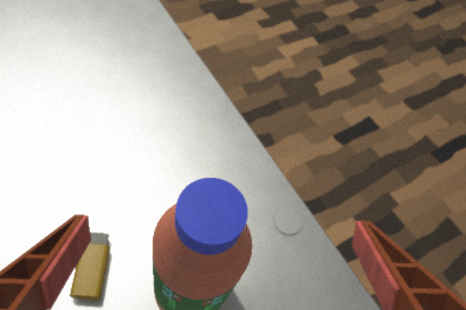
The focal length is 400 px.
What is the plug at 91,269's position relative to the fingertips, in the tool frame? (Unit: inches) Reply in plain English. To touch the plug at 91,269, the robot must shift its gripper 3.4 in to the left, 3.3 in down and 3.5 in forward.
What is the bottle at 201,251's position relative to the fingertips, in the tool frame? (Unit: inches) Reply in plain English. To touch the bottle at 201,251, the robot must shift its gripper 0.3 in to the left, 0.7 in down and 0.4 in forward.
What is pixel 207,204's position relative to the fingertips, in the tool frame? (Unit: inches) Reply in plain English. To touch pixel 207,204, the robot must shift its gripper 0.2 in to the left, 0.0 in up and 0.7 in forward.
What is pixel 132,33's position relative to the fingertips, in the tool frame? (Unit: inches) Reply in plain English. To touch pixel 132,33, the robot must shift its gripper 3.6 in to the left, 1.9 in up and 11.0 in forward.
